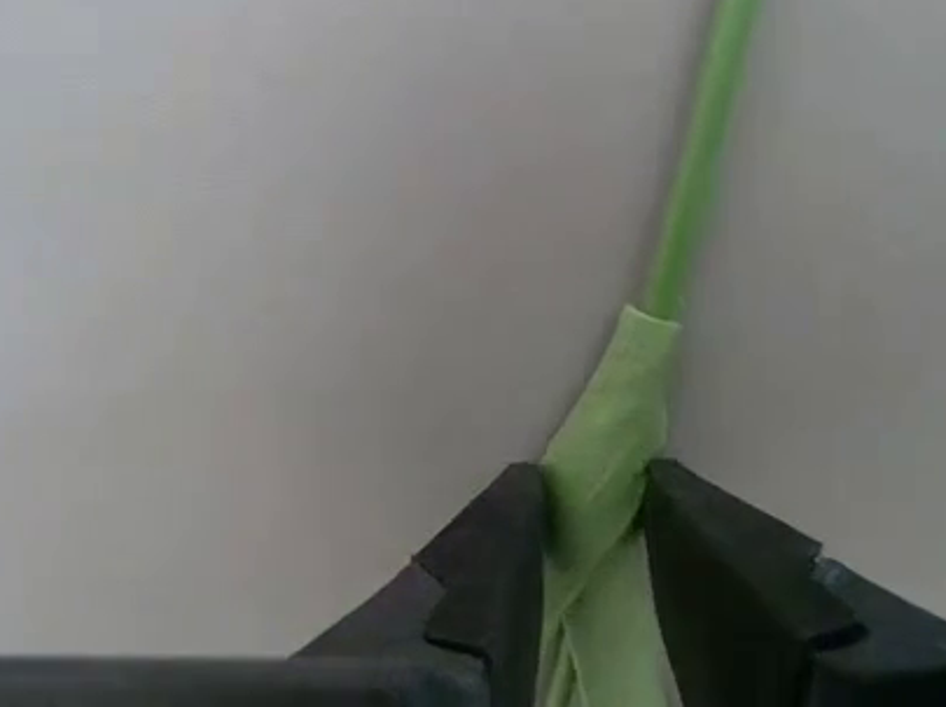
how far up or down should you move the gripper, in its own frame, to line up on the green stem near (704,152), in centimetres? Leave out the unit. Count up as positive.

4.8

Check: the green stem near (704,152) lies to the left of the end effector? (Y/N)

N.

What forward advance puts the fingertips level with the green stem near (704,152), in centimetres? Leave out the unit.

0.6

